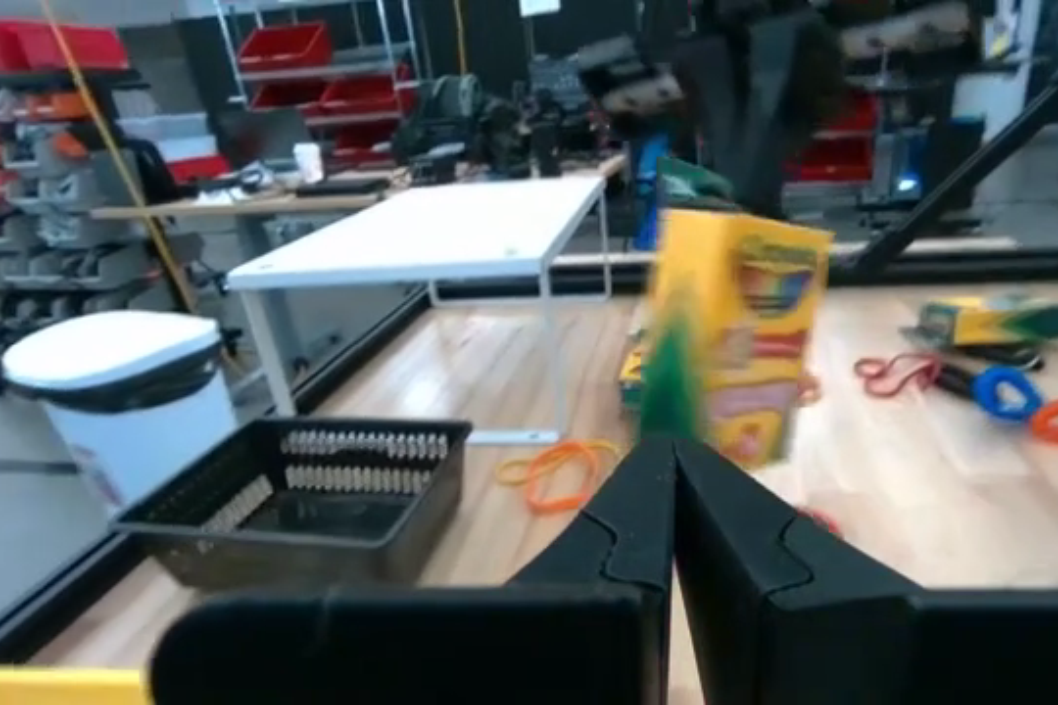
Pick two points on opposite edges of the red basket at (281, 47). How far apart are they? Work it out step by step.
True size ≈ 52.4 cm
Edges: (240, 51), (330, 43)
Apparent size = √((330 - 240)² + (51 - 43)²) = 90 px
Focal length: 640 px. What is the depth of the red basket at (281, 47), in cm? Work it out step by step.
Depth = focal length × true size / apparent size = 640 × 52.4 / 90 = 372.6 cm
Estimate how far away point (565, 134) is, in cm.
227.6
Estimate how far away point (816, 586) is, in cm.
5.8
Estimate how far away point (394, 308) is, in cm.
69.6
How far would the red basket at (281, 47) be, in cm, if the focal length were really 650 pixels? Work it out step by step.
Depth = focal length × true size / apparent size = 650 × 52.4 / 90 = 378.4 cm
